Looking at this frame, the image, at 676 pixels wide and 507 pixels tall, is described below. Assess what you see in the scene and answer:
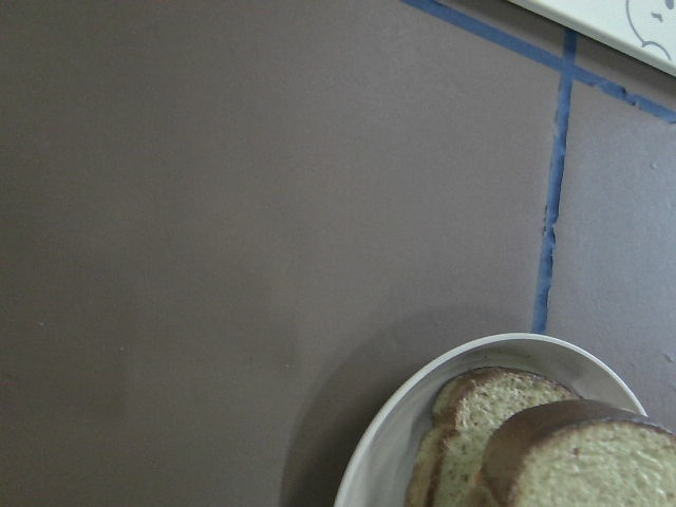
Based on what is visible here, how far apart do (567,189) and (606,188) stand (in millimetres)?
31

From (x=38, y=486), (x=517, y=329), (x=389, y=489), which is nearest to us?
(x=38, y=486)

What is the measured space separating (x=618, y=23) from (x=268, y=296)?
0.28 metres

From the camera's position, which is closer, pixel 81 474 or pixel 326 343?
pixel 81 474

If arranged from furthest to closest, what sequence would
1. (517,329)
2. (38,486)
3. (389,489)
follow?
(517,329), (389,489), (38,486)

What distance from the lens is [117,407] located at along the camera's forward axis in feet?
0.62

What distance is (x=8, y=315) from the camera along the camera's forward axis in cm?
17.8

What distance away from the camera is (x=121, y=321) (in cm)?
19.4

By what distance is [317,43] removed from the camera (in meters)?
0.23

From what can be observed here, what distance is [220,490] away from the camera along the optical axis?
0.20 metres

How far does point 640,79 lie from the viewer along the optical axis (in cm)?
31.5

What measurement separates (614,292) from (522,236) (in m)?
0.07

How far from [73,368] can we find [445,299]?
16.7cm

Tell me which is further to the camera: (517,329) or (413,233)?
(517,329)

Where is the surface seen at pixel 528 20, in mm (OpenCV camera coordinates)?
(110, -136, 283)

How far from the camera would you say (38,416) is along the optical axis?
0.18 meters

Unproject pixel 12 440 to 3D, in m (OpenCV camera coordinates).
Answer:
(-0.116, 0.066, 0.173)

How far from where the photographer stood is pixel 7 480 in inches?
6.85

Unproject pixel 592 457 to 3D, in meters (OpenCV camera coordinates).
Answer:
(0.095, 0.076, 0.183)

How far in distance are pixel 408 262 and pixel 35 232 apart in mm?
159

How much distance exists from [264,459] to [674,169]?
309 millimetres

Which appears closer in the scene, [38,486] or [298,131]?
[38,486]

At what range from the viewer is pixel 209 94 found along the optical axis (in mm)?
213
